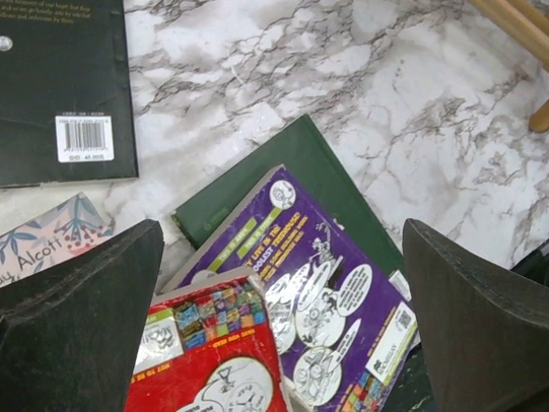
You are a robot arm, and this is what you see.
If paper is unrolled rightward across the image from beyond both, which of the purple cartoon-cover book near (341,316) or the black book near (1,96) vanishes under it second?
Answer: the purple cartoon-cover book
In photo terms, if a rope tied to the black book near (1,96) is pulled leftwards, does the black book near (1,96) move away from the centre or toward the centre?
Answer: away from the centre
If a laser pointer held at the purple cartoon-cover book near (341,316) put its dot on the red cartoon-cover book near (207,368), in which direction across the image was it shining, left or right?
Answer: left
